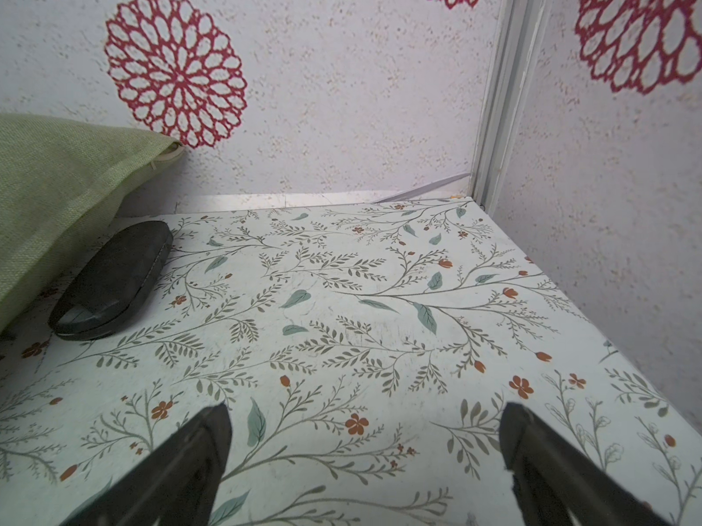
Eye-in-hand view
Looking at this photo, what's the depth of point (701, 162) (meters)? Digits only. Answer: 0.219
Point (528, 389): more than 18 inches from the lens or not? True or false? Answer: False
